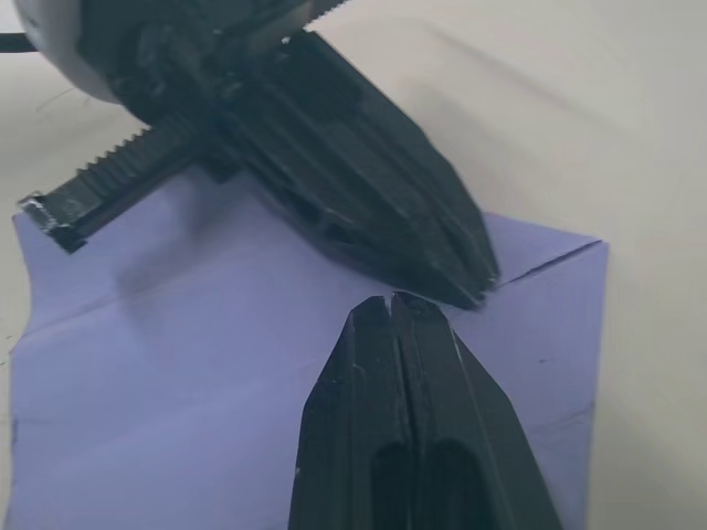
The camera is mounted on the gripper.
Question: Estimate how far from the lens pixel [46, 41] is. (in centimeters) Format: JSON
Answer: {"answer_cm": 8.9}

Question: Which one's further back, the paper near [167, 366] or pixel [500, 394]? Format: JSON
Answer: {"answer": "paper near [167, 366]"}

Question: Pick the farther one: pixel [672, 456] or pixel [249, 244]. Format: JSON
Answer: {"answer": "pixel [249, 244]"}

Question: Find the distance between pixel [294, 297] and the camera. (in centimeters) Format: JSON
Answer: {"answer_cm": 10.5}

Question: How far is pixel [376, 229] from me, looking through this camera? (in centimeters) Format: JSON
Answer: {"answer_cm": 8.7}

Question: What's the distance to pixel [529, 264] from the camera position? (in centimeters) Format: JSON
Answer: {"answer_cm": 10.0}

